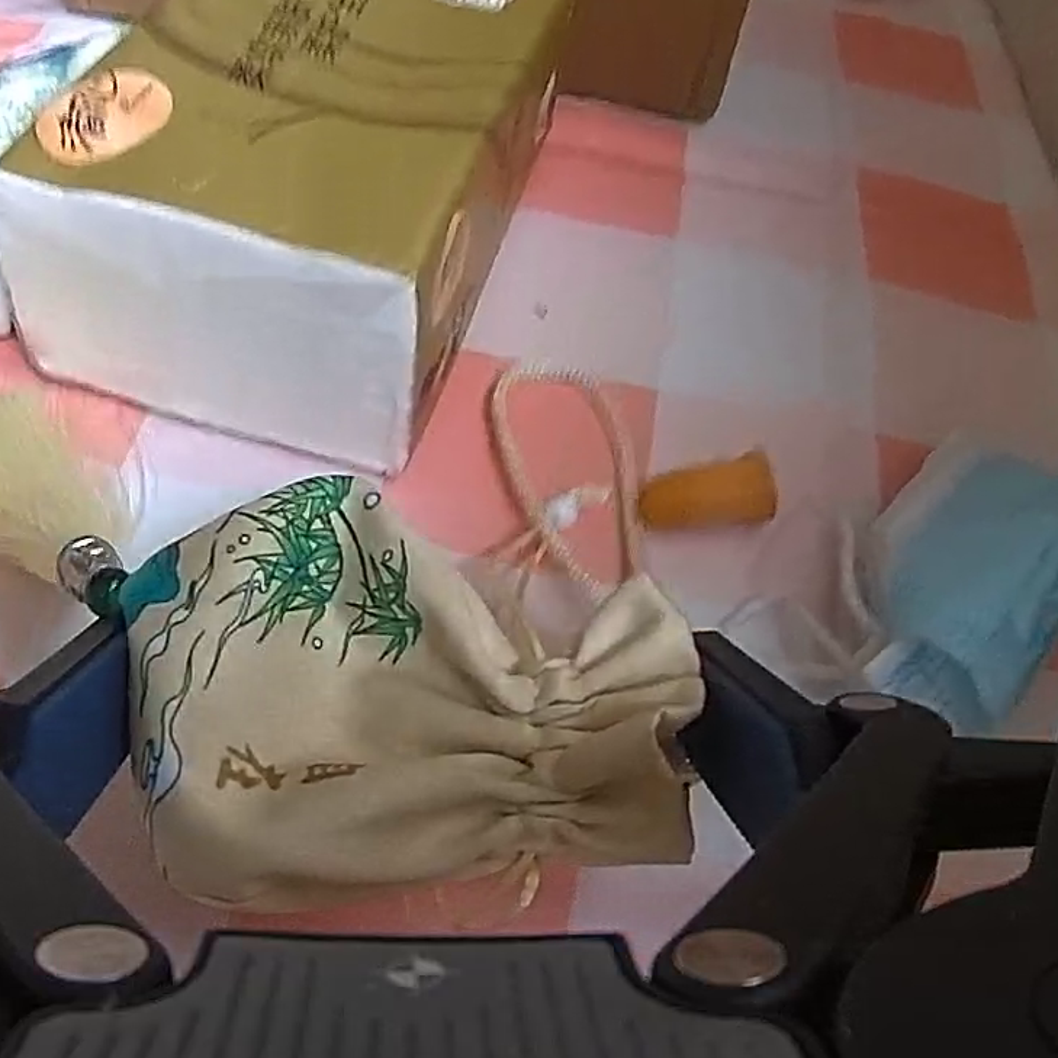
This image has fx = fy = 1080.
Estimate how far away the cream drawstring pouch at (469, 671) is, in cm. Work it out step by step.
Real size: about 6.4 cm
Edge pixels: (132, 713), (692, 645)
Size in pixels = sqrt((692 - 132)^2 + (713 - 645)^2) = 564 px
Distance from the camera = focal length * real size / size in pixels = 1080 * 6.4 / 564 = 12.3 cm
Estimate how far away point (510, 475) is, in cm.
23.6
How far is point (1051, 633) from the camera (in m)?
0.191
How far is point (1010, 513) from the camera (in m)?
0.191
